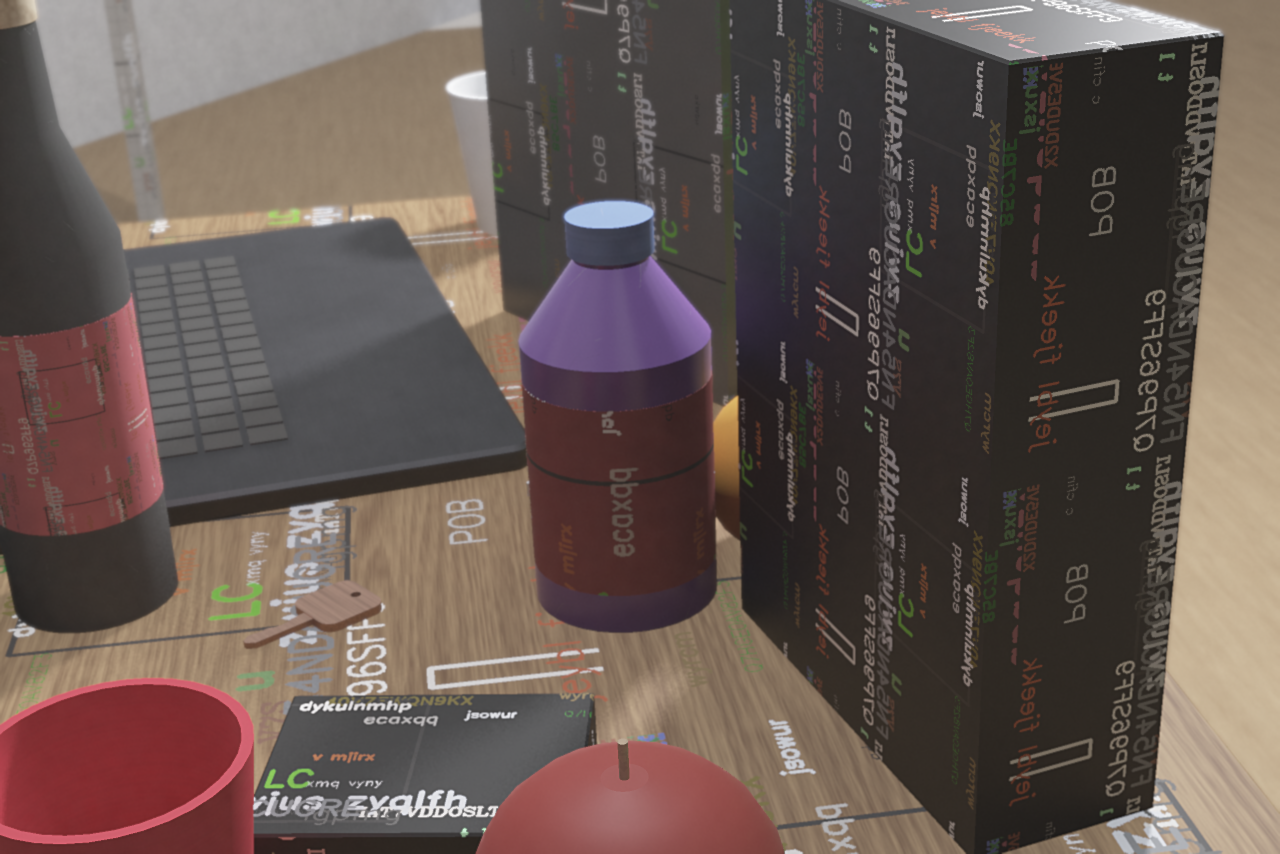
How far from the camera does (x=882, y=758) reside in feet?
1.811

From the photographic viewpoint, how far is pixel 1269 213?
10.820 ft

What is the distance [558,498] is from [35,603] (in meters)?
0.195

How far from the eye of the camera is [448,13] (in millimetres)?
5229

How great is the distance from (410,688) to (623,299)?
5.88 inches

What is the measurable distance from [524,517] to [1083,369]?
310 millimetres

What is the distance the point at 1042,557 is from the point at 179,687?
22.8cm

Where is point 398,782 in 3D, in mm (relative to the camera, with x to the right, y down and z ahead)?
(-68, 100, 506)

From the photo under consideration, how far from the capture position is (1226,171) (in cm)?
355.2

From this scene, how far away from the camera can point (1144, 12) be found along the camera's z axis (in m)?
0.458

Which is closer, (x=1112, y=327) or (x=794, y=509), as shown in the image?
(x=1112, y=327)

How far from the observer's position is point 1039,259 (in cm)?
43.8

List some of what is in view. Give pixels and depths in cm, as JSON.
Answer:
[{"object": "key", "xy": [324, 612], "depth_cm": 64.7}, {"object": "laptop", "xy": [309, 371], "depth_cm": 83.8}]

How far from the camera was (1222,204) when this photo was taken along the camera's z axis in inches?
132.22

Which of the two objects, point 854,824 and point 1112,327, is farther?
point 854,824

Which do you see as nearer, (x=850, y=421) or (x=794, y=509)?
(x=850, y=421)

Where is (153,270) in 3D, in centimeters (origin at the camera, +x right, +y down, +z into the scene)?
(-26.6, -8.6, 98.0)

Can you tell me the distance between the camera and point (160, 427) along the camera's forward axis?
2.566ft
